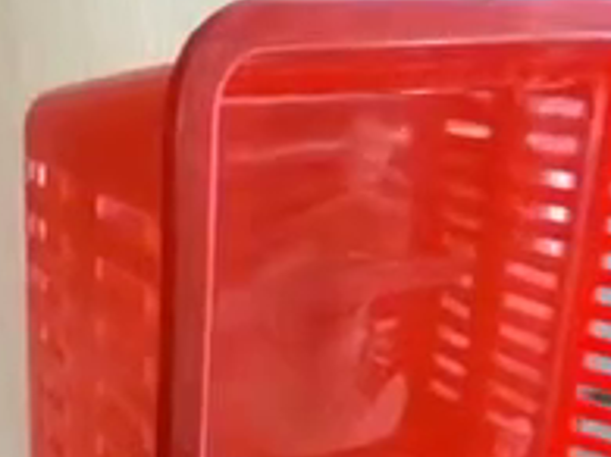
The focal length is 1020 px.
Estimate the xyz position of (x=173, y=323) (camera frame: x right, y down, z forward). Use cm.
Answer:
(-1.2, 0.8, 8.9)

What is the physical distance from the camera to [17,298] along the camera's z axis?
0.226m

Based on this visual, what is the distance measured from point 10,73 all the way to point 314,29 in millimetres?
142

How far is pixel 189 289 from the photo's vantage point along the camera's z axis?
9.0cm

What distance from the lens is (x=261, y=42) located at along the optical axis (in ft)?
0.307

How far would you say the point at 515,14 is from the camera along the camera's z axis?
0.113 m

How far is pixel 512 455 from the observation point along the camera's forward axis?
0.225m

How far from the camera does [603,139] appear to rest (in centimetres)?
22.3

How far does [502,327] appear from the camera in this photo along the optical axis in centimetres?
22.4

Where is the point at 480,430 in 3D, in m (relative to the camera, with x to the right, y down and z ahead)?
(0.036, 0.043, 0.224)

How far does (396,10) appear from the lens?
103 mm

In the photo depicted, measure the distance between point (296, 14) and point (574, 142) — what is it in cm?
13.8

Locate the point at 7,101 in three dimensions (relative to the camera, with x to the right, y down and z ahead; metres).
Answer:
(-0.066, -0.029, 0.223)

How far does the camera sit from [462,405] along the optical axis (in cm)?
22.3
